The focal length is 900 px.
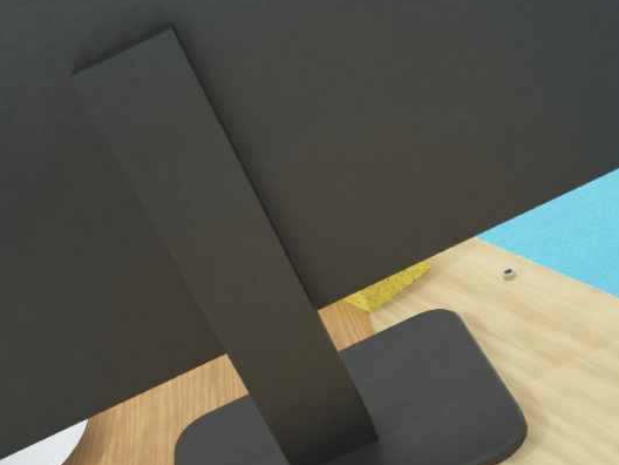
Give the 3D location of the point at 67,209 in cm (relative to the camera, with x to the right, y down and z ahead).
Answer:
(-13.1, -1.2, 49.1)

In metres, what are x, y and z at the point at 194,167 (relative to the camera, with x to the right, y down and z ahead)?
(-0.059, -0.033, 0.465)

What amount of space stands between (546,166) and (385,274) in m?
0.113

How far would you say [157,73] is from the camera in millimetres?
445

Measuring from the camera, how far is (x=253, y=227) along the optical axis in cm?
48.2

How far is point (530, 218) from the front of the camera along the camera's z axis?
254.3 cm

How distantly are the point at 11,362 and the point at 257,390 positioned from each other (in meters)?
0.142

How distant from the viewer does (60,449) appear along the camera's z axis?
0.701 metres

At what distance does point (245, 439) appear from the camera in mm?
602

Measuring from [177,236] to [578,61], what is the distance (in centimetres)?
24.2

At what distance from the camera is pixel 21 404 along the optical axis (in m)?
0.530

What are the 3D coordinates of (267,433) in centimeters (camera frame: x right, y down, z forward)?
(-2.7, 13.3, 59.7)

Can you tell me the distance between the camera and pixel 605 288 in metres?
2.114

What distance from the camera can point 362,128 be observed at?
499mm

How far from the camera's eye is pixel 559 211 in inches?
98.75

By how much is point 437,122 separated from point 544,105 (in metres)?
0.062
